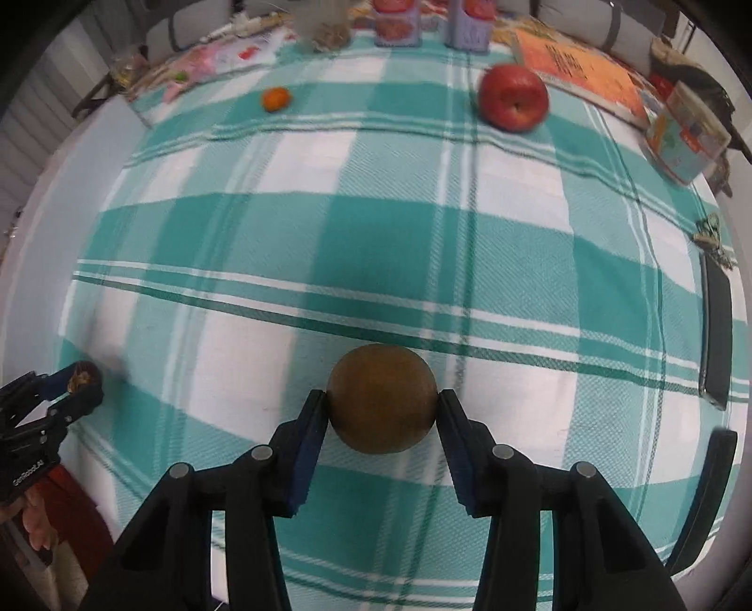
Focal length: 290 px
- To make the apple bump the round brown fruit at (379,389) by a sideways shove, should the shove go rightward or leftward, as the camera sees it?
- Leftward
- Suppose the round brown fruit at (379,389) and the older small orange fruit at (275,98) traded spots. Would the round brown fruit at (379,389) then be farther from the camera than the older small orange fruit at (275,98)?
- Yes
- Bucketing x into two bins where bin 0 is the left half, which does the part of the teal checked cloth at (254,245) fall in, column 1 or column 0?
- Column 0
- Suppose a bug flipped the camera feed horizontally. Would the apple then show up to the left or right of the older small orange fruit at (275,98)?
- Left
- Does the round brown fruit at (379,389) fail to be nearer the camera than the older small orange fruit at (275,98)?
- No
